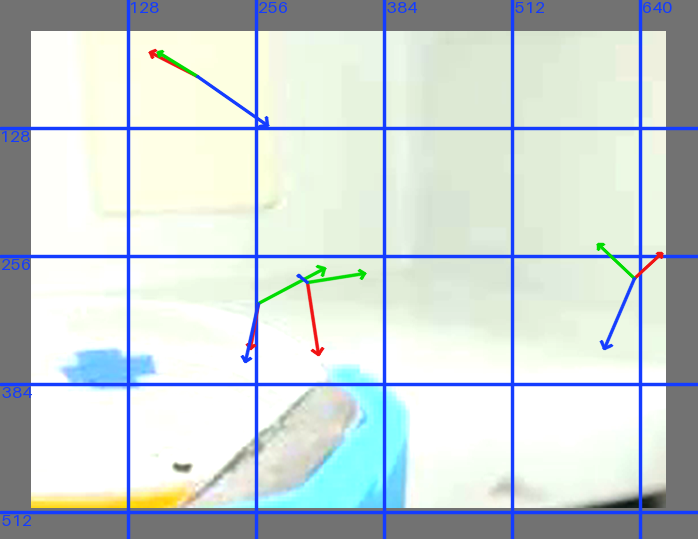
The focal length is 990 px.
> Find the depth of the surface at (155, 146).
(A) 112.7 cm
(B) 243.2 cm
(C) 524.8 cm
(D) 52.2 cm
D
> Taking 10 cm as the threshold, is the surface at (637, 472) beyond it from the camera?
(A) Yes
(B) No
A
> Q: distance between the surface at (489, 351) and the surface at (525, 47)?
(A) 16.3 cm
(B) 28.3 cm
A
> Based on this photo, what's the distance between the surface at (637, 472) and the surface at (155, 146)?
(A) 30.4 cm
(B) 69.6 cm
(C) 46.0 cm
A
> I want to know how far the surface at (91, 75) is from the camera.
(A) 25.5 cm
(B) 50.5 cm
B
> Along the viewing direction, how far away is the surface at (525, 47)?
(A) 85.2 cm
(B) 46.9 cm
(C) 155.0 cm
B
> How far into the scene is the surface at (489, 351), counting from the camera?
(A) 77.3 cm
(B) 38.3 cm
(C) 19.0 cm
B
